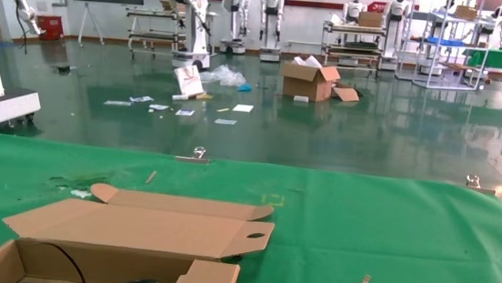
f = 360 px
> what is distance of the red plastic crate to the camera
575.3 cm
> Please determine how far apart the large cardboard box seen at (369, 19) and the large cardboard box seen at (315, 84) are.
207.8 cm
